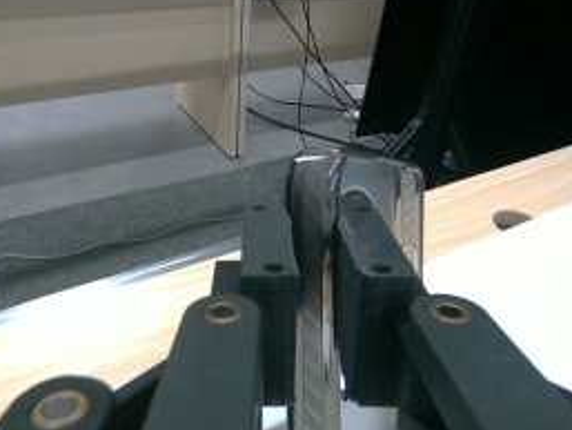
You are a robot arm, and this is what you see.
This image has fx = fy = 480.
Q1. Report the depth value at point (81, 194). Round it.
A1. 157 cm

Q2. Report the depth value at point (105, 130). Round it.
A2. 195 cm

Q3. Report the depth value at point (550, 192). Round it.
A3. 54 cm

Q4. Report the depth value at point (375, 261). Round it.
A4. 8 cm

